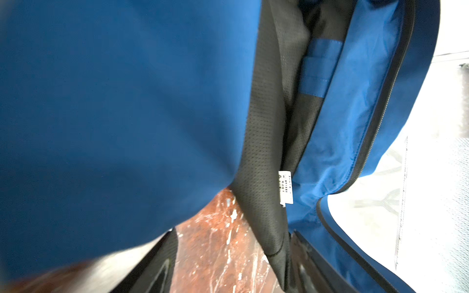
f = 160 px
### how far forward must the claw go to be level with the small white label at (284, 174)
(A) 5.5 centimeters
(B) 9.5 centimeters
(B)

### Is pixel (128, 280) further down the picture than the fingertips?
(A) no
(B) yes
(B)

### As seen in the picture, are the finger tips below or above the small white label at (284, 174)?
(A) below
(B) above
(A)

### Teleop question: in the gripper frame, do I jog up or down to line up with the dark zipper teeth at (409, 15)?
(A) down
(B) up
(B)

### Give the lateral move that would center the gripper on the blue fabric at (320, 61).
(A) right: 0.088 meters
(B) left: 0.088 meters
(A)

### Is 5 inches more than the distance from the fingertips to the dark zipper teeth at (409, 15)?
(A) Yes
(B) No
(B)

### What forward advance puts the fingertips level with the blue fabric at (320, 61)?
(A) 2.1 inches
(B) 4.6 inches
(B)

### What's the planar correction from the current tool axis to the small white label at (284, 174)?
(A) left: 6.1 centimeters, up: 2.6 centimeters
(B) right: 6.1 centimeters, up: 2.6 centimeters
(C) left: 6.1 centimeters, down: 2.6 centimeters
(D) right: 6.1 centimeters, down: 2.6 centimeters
(D)

